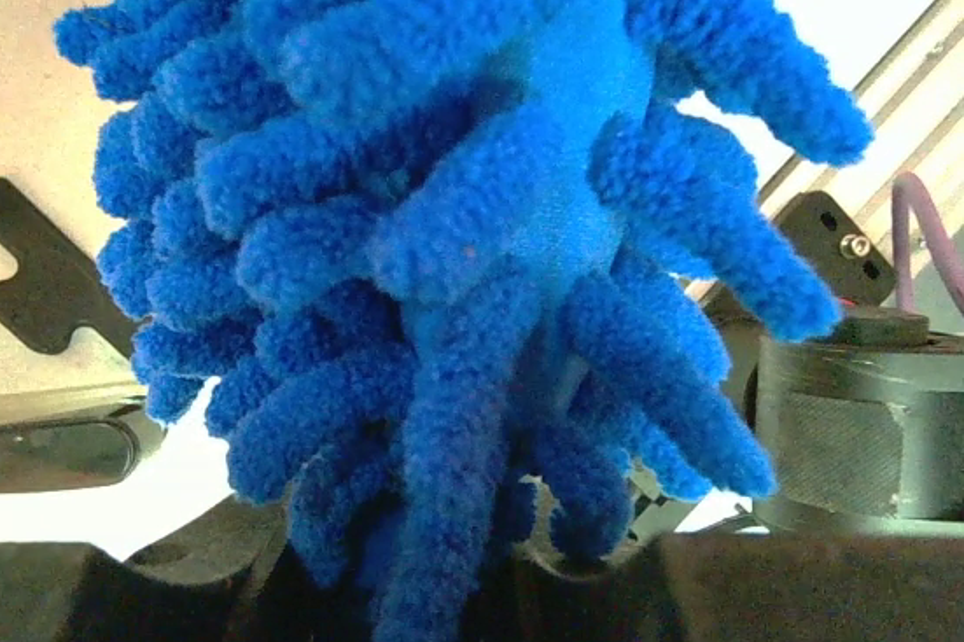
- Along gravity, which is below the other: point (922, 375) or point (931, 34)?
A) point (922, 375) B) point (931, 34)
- B
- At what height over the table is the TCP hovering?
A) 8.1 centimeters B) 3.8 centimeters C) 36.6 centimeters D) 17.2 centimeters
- D
